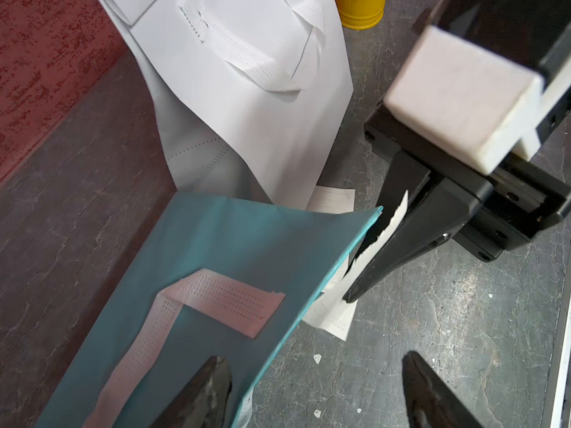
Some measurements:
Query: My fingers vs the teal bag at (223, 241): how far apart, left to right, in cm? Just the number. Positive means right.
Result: -6.4
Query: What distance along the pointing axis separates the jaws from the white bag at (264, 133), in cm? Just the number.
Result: 18.2
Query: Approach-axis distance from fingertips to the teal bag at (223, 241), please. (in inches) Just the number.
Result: 4.0
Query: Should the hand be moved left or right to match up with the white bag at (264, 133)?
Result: left
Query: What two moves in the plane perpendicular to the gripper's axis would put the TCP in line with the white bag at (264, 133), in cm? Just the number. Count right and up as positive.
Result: [-4.4, 3.9]
